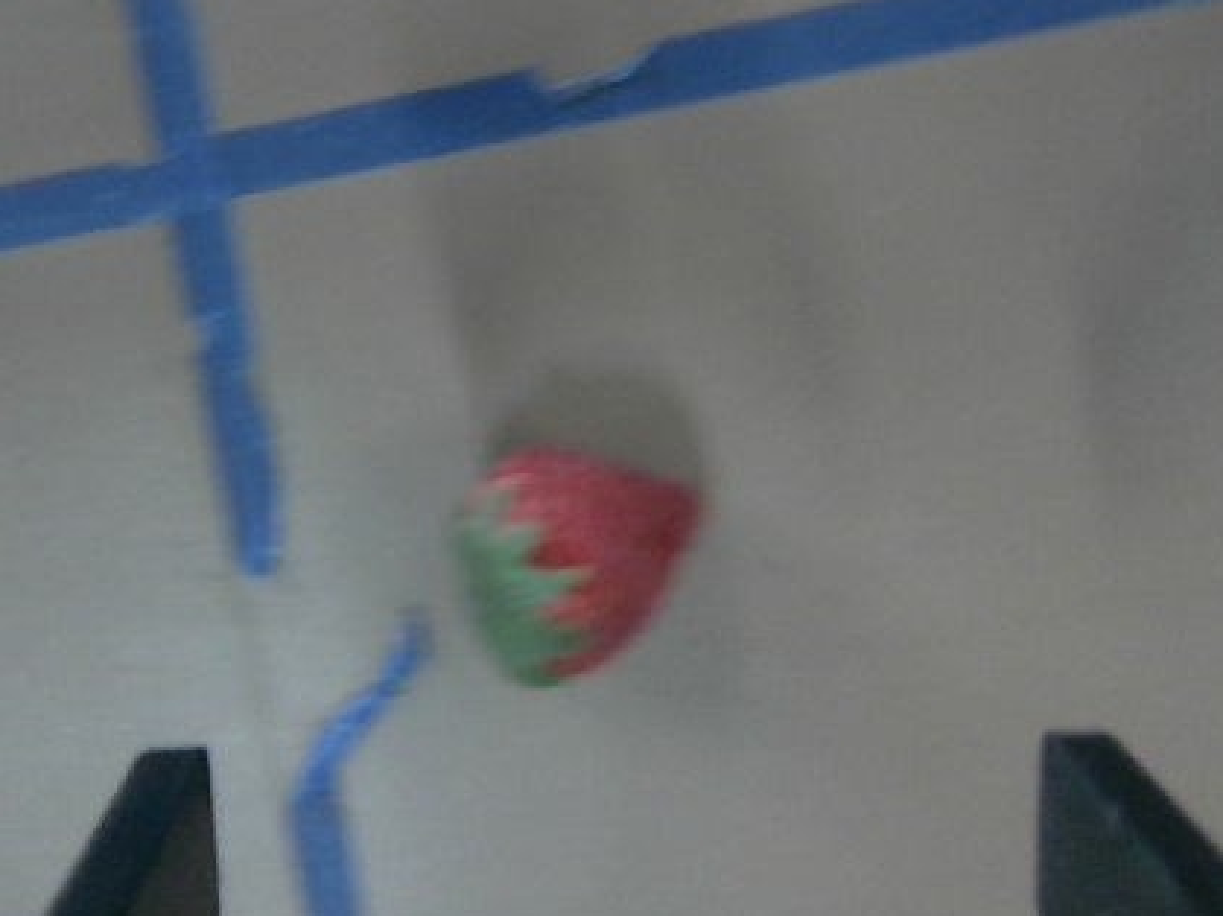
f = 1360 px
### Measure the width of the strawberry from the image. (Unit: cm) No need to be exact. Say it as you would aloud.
three centimetres

